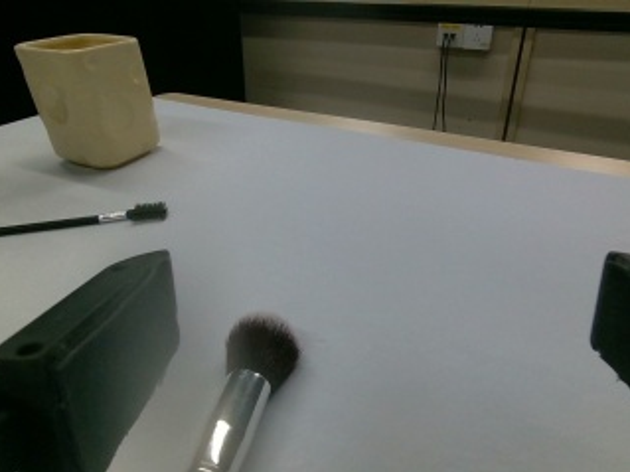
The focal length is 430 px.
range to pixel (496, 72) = 135.2 cm.
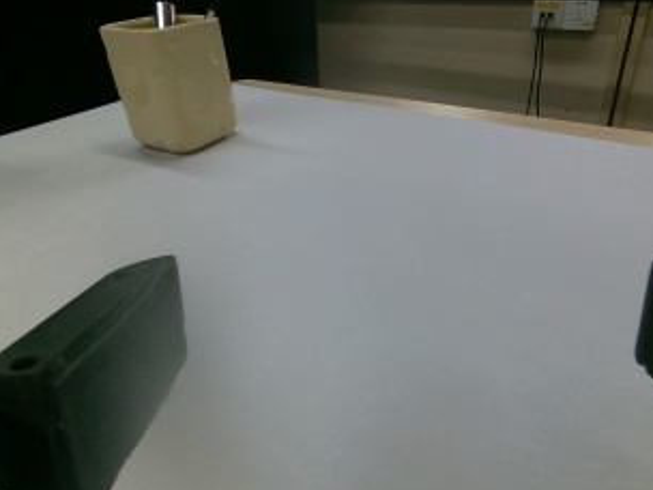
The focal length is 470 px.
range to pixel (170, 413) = 19.7 cm.
